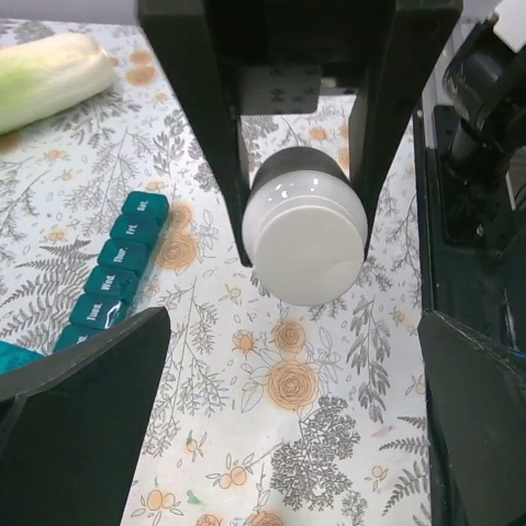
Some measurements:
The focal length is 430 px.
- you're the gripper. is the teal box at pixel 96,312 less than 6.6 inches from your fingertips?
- No
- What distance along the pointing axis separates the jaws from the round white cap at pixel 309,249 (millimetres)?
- The round white cap at pixel 309,249: 18 millimetres.
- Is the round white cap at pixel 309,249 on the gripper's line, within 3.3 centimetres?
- Yes
